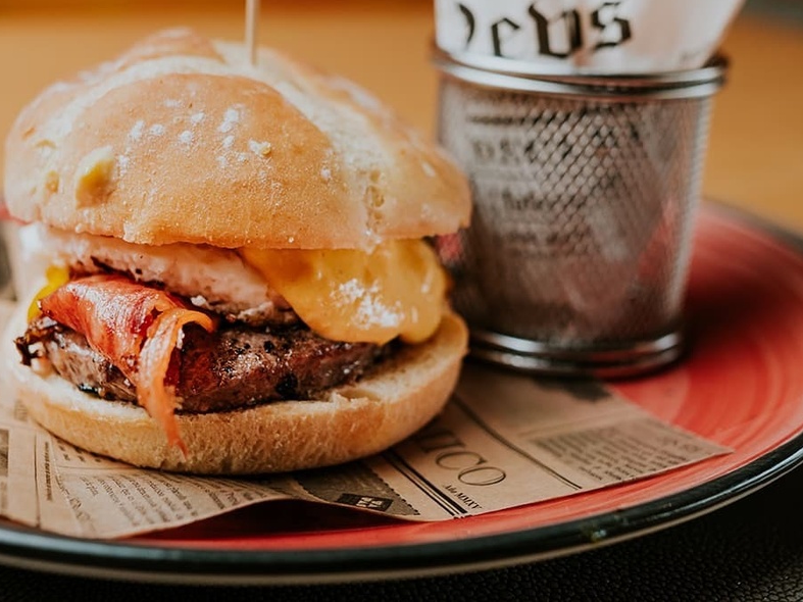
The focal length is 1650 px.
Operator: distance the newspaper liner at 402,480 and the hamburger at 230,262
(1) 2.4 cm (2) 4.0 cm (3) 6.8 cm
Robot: 3
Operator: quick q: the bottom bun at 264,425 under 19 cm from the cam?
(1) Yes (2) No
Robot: 2
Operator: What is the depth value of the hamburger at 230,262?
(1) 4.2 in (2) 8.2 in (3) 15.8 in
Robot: 3
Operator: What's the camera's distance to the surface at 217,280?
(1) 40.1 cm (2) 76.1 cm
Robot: 1
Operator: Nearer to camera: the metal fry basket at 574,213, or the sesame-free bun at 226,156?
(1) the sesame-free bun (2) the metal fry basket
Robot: 1
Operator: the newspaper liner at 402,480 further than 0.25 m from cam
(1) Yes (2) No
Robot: 1
